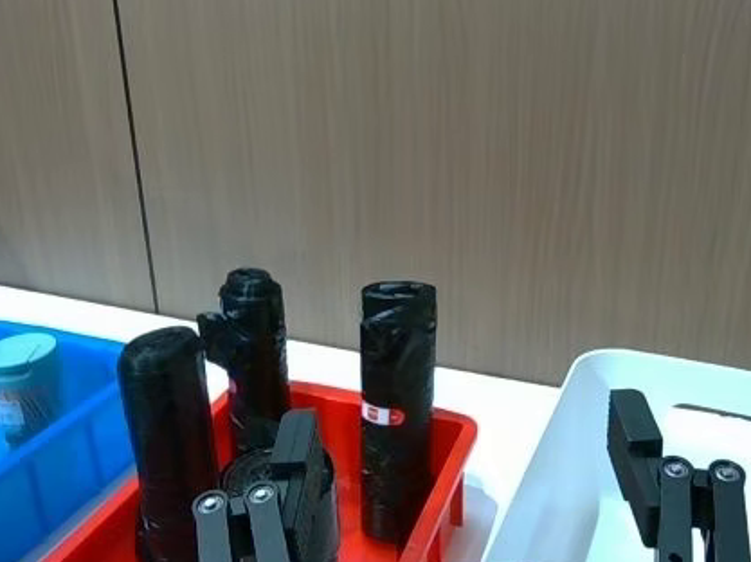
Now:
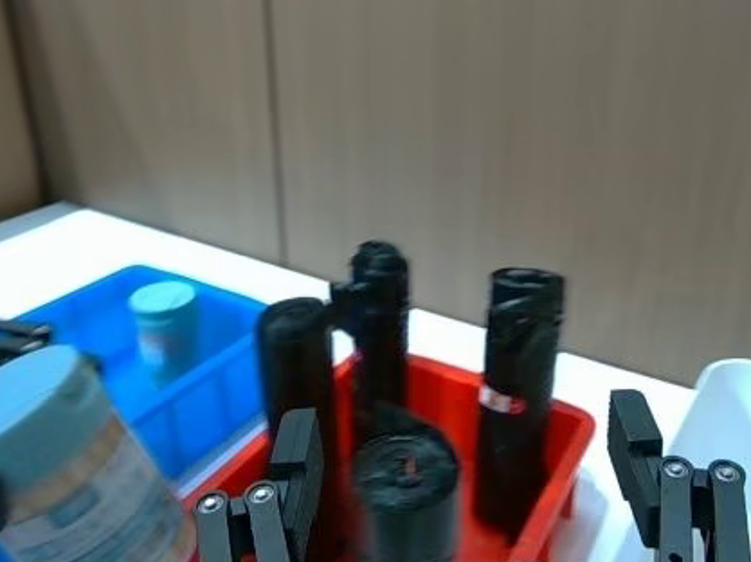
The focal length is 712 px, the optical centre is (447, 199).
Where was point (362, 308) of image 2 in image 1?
[236, 336]
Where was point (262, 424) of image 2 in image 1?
[135, 467]
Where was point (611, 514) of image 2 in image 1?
[500, 517]
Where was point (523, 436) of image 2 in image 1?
[405, 447]
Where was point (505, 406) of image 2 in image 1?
[384, 418]
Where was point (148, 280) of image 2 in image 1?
[2, 334]
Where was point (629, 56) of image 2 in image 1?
[484, 76]
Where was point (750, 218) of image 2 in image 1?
[606, 221]
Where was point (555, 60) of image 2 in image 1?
[415, 83]
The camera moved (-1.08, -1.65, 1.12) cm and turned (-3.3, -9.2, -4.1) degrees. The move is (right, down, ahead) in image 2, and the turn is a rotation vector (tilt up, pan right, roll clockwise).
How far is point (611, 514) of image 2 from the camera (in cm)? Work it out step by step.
In image 1: (500, 517)
Lens distortion: small
Corrected for the turn = (500, 517) rotated by (3.3, 9.2, 4.1) degrees = (593, 482)
Disparity in y = 482 - 514 = -32 px
Pixels from centre = 482 - 199 = 283 px
Depth = (focal length * move down - pixels from centre * move ahead) / disparity = (712 * (-1.65) - 283 * 1.12) / (-32) = (-1174.8 - 316.96) / (-32) = -1491.76 / (-32) = 46.6 cm
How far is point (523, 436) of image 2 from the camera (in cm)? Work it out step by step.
In image 1: (405, 447)
Lens distortion: small
Corrected for the turn = (405, 447) rotated by (3.3, 9.2, 4.1) degrees = (503, 403)
Disparity in y = 403 - 436 = -33 px
Pixels from centre = 403 - 199 = 204 px
Depth = (focal length * move down - pixels from centre * move ahead) / disparity = (712 * (-1.65) - 204 * 1.12) / (-33) = (-1174.8 - 228.48) / (-33) = -1403.28 / (-33) = 42.5 cm
